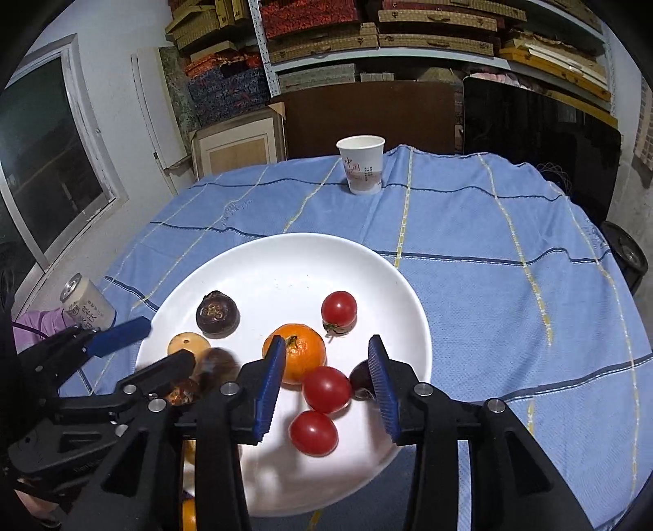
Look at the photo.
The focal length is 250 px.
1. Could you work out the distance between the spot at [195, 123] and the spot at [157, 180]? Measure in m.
Looks like 0.470m.
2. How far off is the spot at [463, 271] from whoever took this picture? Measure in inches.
Roughly 9.5in.
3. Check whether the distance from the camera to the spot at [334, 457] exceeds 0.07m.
yes
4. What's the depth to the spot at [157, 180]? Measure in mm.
That's 1134mm.
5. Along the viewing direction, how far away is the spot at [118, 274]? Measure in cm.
Depth: 34.8cm.
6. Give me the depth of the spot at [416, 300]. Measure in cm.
18.0cm, roughly.
